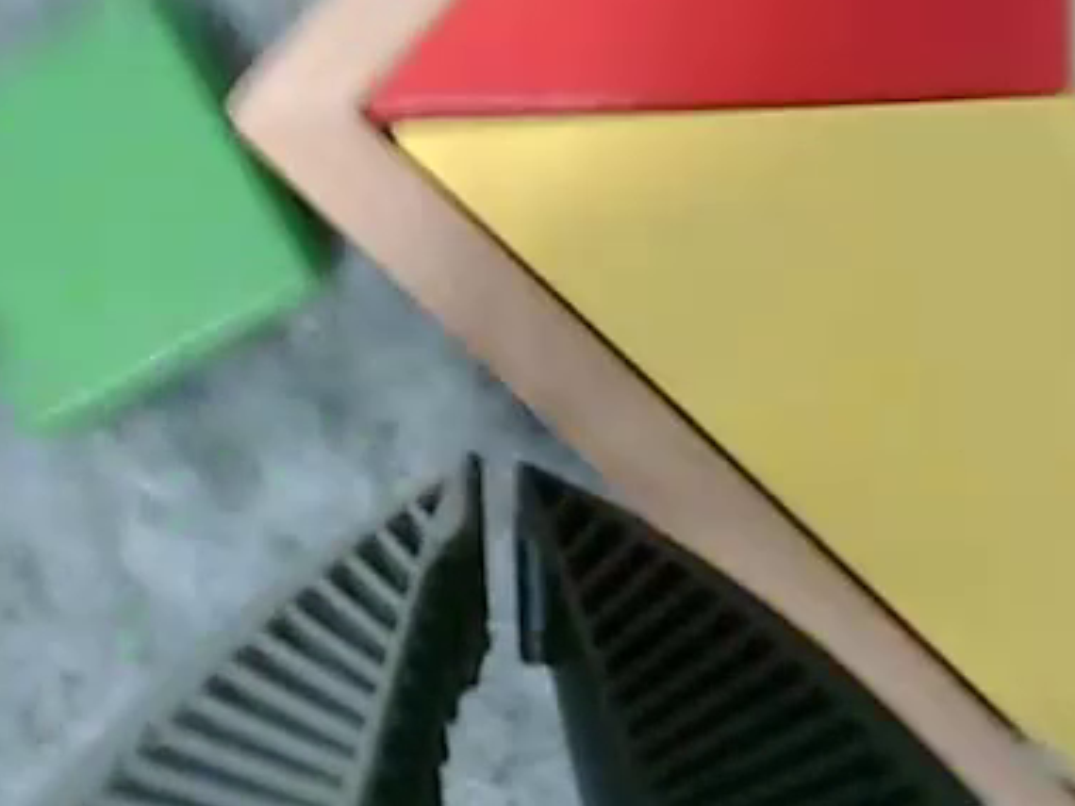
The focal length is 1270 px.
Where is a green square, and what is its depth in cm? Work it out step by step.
Location: (86, 202)
Edge pixels: (20, 48), (198, 359)
Apparent span = sqrt((198 - 20)^2 + (359 - 48)^2) = 358 px
Real span: about 3.6 cm
Distance = focal length * real span / apparent span = 1270 * 3.6 / 358 = 12.8 cm
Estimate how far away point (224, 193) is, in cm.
13.0
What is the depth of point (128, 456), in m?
0.144
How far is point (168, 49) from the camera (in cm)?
12.9
